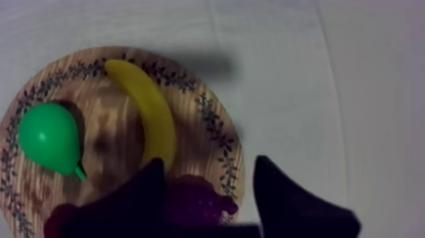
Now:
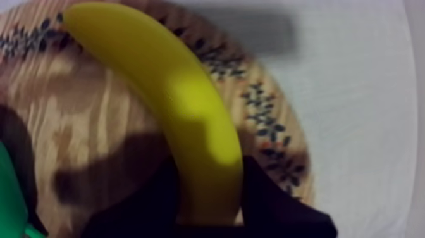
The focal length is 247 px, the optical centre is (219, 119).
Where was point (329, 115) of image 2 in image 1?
[253, 113]
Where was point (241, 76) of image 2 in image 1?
[194, 90]
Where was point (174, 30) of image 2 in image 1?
[161, 68]
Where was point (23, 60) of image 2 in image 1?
[83, 79]
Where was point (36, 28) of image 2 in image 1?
[90, 64]
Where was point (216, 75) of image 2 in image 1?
[181, 90]
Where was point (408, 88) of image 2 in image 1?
[328, 96]
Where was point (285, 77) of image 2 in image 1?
[222, 91]
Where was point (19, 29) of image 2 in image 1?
[81, 63]
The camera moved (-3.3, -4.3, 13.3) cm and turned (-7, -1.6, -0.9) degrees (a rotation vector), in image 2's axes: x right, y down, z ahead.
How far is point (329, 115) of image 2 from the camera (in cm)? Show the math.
Same point in image 1: (253, 113)
Lens distortion: too large to triangulate
Depth ≈ 17.9 cm
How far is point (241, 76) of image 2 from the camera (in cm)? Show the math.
Same point in image 1: (194, 90)
Lens distortion: small
With the camera's turn undone = (194, 90) rotated by (7, 1.6, 0.9) degrees = (201, 59)
Shift in x = 201 - 241 = -40 px
Pixels from centre = 201 - 219 = -18 px
Depth = (focal length * move right - pixels from centre * move ahead) / shift = (247 * (-3.3) - (-18) * 13.3) / (-40) = (-815.1 - (-239.4)) / (-40) = -575.7 / (-40) = 14.4 cm
